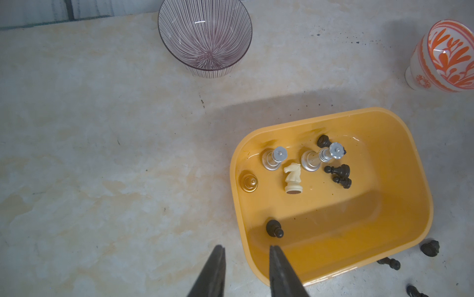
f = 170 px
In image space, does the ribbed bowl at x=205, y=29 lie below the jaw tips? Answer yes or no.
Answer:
No.
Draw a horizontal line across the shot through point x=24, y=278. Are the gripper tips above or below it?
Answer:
The gripper tips appear above point x=24, y=278 in the shot.
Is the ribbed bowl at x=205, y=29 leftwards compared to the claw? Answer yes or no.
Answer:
Yes.
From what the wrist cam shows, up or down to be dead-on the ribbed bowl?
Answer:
Up from the camera's view.
